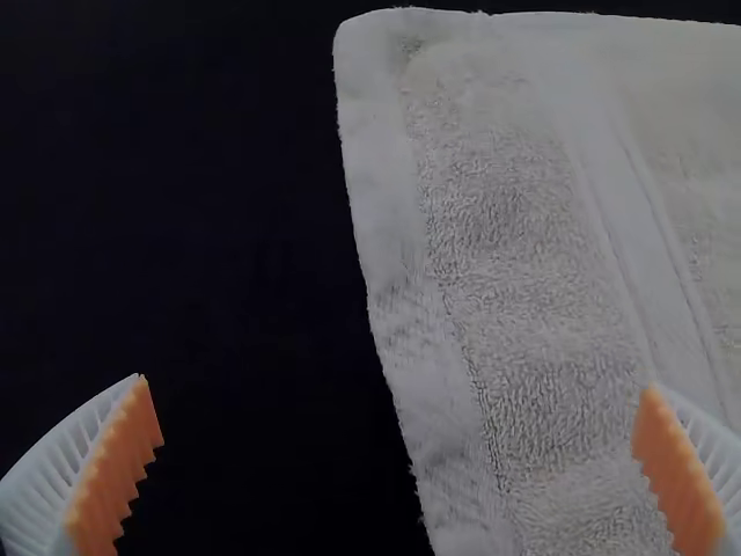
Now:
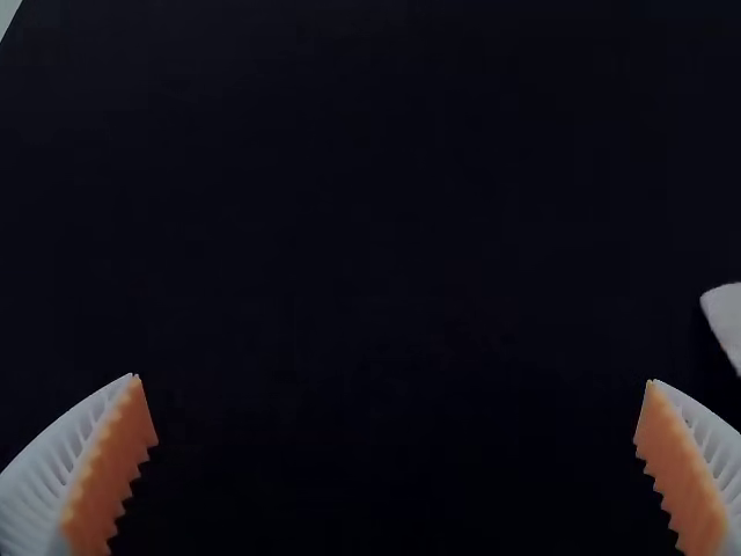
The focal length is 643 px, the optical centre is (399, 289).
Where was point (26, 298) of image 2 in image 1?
out of view
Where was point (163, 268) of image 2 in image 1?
out of view
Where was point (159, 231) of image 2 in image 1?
out of view
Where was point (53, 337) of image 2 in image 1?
out of view
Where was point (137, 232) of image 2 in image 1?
out of view
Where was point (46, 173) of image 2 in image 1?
out of view
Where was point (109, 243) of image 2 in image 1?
out of view
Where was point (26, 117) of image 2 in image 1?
out of view
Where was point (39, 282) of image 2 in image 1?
out of view
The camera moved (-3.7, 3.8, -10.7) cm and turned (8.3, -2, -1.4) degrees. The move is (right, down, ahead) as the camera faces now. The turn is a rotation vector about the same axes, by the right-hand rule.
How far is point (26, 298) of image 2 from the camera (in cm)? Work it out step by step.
Match in image 1: out of view, so can't triangulate
Depth by eye ≈ 25.1 cm
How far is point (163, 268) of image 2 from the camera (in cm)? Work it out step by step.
Match in image 1: out of view, so can't triangulate
Depth by eye ≈ 25.7 cm
